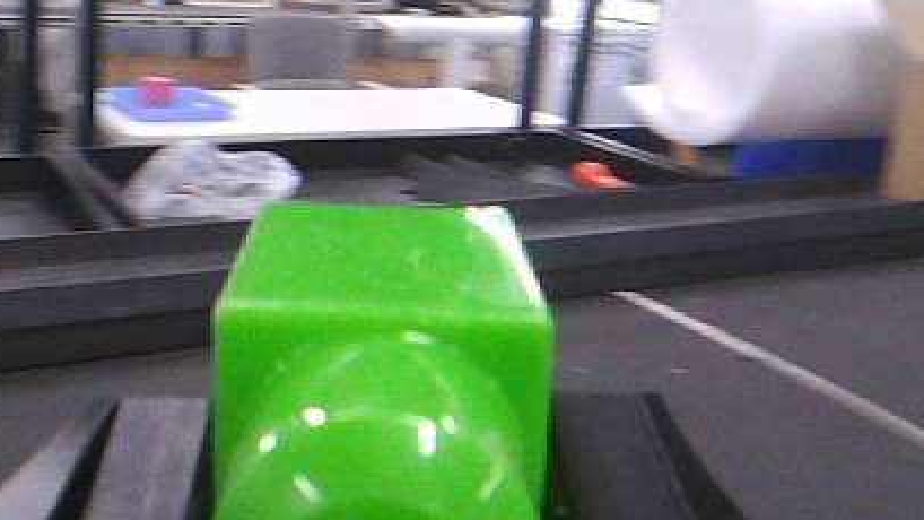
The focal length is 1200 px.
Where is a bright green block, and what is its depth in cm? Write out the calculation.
Pixel: (385, 333)
Edge pixels: (217, 470), (543, 480)
Span in pixels = sqrt((543 - 217)**2 + (480 - 470)**2) = 326 px
Real span ~ 2.8 cm
Depth = focal length * real span / span in pixels = 1200 * 2.8 / 326 = 10.3 cm
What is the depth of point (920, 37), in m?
1.85
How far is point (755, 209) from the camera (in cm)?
169.0
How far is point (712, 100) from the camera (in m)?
2.04
